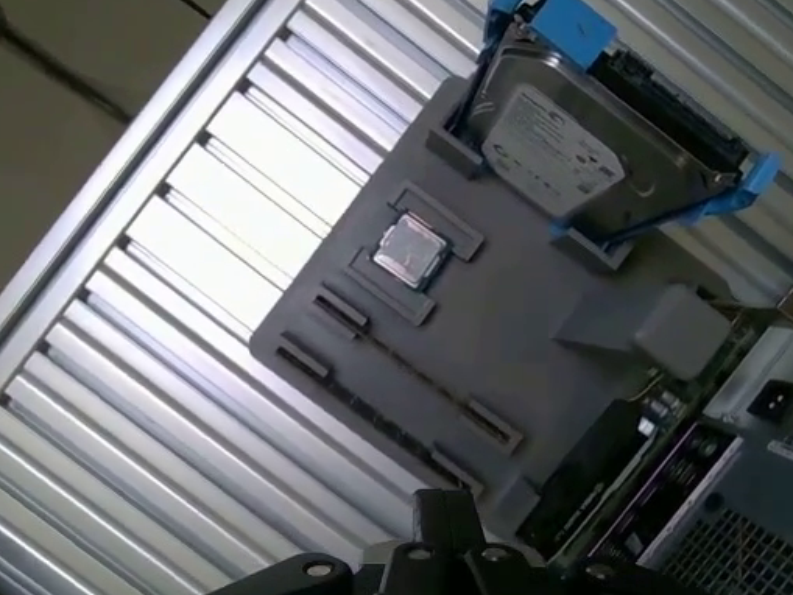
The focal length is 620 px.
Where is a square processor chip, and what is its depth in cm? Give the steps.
Pixel: (410, 251)
Edges: (385, 232), (437, 269)
Apparent size = √((437 - 385)² + (269 - 232)²) = 64 px
Physical size ≈ 3.6 cm
Depth = focal length · physical size / apparent size = 620 · 3.6 / 64 = 34.9 cm
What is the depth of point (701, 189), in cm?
23.0
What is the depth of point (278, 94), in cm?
36.5
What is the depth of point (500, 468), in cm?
36.6
